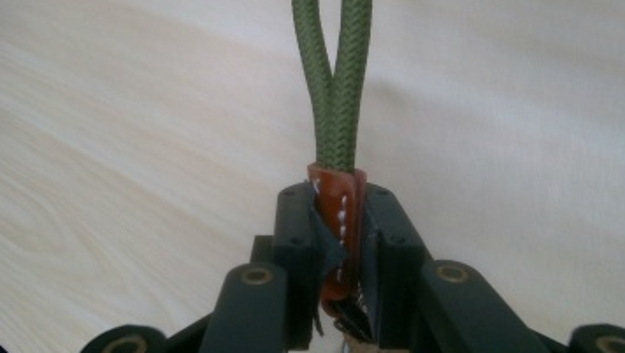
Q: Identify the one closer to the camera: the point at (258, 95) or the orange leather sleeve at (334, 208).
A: the orange leather sleeve at (334, 208)
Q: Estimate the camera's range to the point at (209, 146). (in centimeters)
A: about 19.6 centimeters
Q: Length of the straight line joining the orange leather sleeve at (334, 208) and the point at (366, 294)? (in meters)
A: about 0.021 meters
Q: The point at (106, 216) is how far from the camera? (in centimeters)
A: about 20.6 centimeters
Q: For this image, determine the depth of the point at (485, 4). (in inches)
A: about 6.8 inches
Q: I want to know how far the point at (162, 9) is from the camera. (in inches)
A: about 8.7 inches
